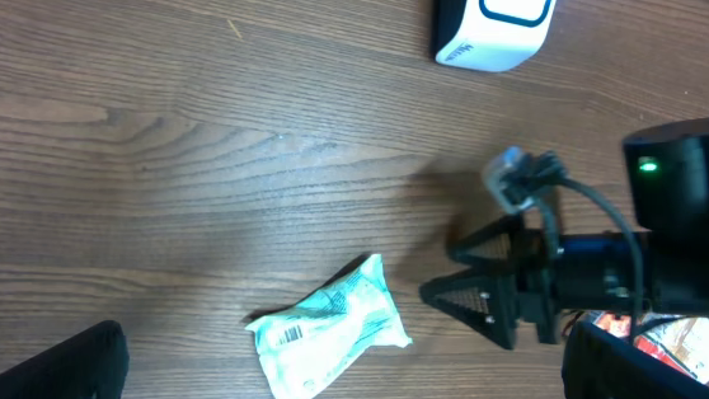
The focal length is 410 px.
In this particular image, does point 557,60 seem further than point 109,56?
Yes

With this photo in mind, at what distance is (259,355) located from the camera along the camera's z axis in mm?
337

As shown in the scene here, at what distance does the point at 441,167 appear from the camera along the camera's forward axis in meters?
0.411

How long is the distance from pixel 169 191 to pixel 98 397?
263 mm

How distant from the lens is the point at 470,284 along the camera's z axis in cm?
31.5

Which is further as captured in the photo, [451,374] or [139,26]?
[451,374]

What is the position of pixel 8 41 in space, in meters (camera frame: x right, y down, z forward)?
(-0.250, -0.114, 0.285)

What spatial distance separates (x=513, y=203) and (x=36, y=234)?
1.161 ft

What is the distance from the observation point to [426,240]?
406 mm

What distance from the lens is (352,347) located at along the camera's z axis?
35.5 centimetres

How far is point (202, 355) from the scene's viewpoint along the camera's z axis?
0.334 meters

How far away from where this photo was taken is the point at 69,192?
0.982 feet

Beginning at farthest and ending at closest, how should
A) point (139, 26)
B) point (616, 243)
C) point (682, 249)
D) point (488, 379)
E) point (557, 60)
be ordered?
point (557, 60)
point (488, 379)
point (139, 26)
point (616, 243)
point (682, 249)

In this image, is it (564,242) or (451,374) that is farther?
(451,374)

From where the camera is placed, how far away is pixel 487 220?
43.1cm

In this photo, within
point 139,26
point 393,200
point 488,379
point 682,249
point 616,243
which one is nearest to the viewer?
point 682,249

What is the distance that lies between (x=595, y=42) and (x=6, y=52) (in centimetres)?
56.8

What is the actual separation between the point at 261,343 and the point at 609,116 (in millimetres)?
458

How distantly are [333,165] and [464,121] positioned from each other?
146mm

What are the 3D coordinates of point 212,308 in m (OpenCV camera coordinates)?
(-0.117, 0.090, 0.336)

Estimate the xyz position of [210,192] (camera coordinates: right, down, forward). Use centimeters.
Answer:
(-11.9, -0.6, 33.5)

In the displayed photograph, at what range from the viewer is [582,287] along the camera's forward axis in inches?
11.46
